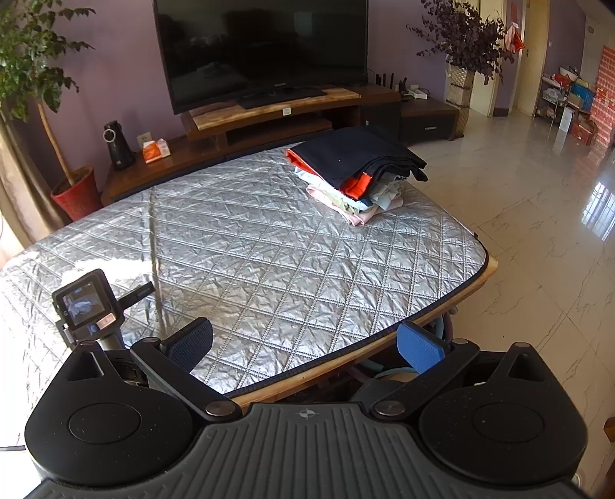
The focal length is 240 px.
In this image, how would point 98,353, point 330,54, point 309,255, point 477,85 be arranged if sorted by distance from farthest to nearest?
point 477,85, point 330,54, point 309,255, point 98,353

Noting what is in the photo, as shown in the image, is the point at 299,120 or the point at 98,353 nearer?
the point at 98,353

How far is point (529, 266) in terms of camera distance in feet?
2.935

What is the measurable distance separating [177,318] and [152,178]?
905 mm

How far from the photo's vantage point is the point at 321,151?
519 mm

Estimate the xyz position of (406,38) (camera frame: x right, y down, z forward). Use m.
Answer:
(0.699, -1.521, 1.380)

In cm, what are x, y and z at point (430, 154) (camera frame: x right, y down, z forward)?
(79.4, -64.0, 154.8)

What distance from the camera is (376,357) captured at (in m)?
0.615

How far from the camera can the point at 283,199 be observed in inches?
25.24

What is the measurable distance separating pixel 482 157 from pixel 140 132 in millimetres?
2212

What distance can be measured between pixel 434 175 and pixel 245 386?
1.445 metres

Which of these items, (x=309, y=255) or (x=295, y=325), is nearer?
(x=295, y=325)

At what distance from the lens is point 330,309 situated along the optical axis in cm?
43.6

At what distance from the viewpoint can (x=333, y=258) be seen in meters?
0.509

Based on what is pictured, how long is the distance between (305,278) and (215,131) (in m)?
0.924

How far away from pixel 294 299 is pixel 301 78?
124.2 centimetres

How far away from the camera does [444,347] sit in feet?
0.311

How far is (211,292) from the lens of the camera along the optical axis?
46.8 centimetres

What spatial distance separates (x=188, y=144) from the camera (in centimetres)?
123.7

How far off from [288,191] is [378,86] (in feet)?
4.105

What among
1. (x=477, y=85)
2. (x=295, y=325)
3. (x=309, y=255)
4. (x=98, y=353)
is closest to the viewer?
(x=98, y=353)

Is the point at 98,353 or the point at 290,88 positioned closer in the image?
the point at 98,353

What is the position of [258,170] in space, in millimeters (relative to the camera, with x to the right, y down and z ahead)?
(-135, -239, 741)
